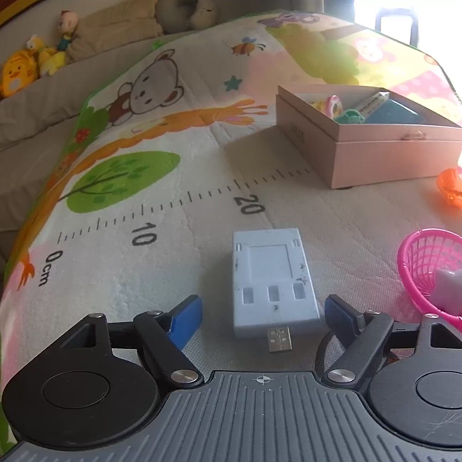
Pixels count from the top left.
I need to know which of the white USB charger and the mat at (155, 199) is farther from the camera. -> the mat
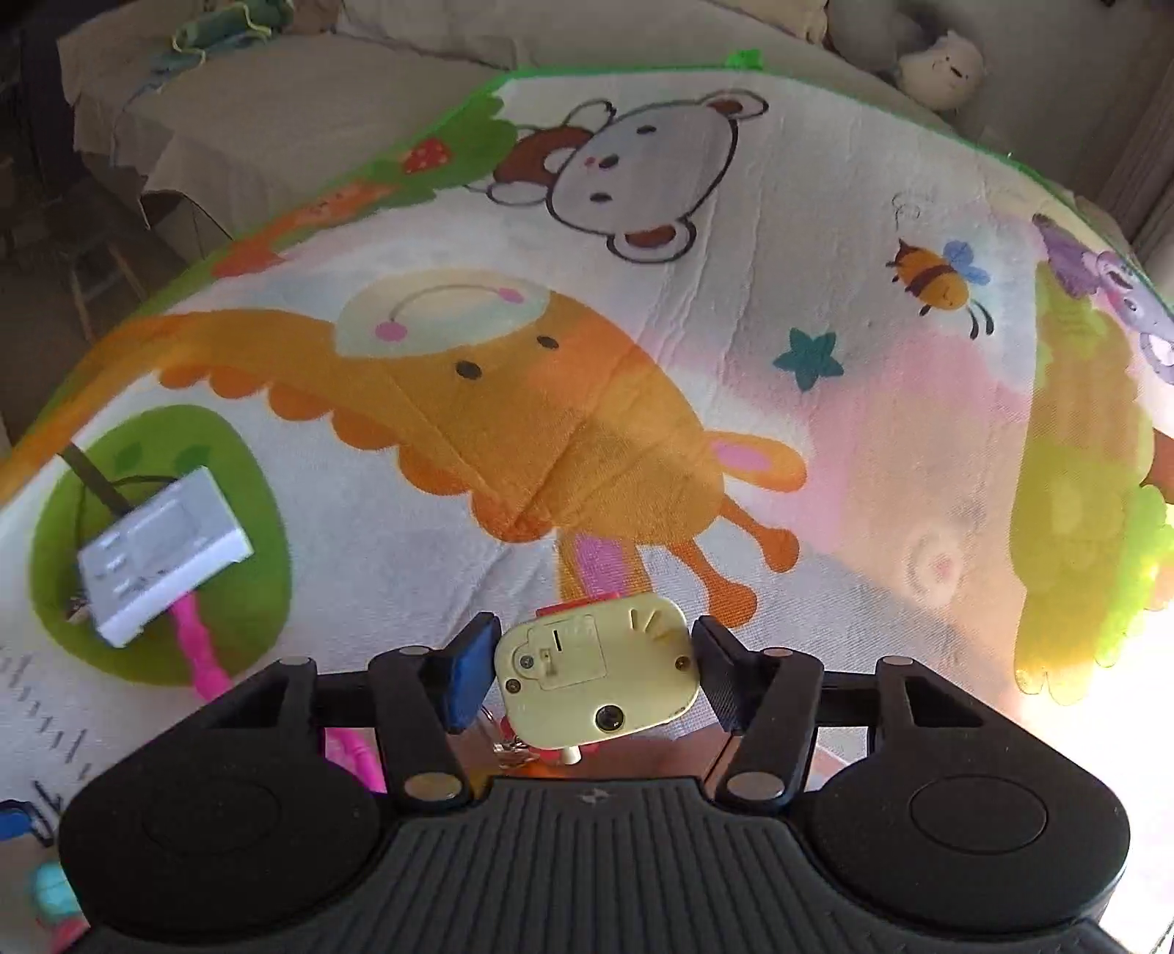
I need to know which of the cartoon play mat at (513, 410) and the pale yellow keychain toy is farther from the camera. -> the cartoon play mat
